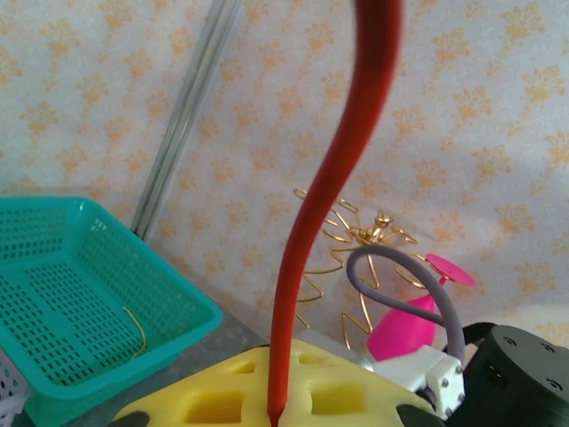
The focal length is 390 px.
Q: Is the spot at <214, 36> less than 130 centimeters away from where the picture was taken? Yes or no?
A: yes
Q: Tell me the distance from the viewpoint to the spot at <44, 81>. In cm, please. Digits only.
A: 55.3
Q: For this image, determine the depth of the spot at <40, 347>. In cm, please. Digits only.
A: 48.4
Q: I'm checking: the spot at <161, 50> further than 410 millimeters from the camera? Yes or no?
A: yes
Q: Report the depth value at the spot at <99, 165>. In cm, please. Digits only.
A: 71.9
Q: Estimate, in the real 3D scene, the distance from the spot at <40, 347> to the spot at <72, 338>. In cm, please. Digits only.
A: 4.2
